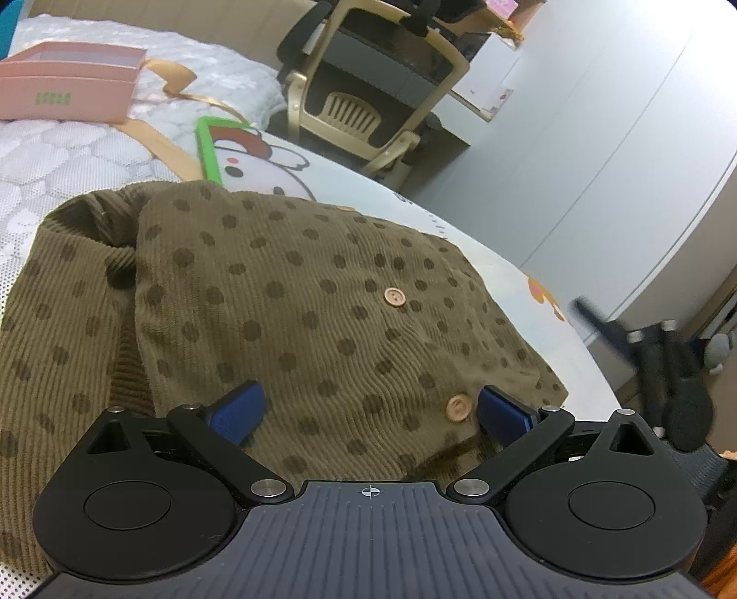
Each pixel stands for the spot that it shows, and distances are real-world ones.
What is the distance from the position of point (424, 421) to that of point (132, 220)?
0.617ft

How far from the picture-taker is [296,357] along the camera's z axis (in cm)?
15.6

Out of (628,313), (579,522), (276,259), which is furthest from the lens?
(628,313)

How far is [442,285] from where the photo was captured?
240 millimetres

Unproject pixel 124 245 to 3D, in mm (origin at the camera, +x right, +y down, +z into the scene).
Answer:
(-134, -33, 153)

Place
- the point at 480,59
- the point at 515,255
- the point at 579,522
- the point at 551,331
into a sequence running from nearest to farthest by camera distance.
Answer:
the point at 579,522, the point at 551,331, the point at 515,255, the point at 480,59

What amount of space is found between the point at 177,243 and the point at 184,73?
400mm

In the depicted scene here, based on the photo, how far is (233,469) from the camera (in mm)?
67

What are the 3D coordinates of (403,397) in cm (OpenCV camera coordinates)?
(1.7, 4.5, 16.5)

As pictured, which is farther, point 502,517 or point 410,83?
point 410,83

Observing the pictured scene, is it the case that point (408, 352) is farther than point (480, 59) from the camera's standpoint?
No

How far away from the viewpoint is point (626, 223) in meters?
0.74

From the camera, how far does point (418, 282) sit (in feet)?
0.77

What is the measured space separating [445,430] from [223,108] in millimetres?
511

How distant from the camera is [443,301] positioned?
0.765 ft

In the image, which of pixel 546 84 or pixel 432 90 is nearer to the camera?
pixel 432 90

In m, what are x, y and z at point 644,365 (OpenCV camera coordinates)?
(0.164, 0.036, 0.155)

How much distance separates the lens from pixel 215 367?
13.5 centimetres

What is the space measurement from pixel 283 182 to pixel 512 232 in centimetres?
103.4

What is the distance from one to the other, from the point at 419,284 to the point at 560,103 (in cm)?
132.4

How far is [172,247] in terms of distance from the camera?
0.470 ft

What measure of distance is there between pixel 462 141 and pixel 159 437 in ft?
5.55

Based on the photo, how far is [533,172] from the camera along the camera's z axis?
1.11m
